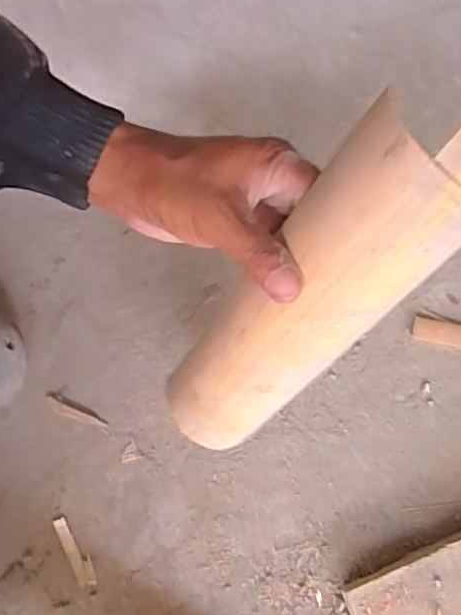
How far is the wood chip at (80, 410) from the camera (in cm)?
51.1
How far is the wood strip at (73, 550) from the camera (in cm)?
48.6
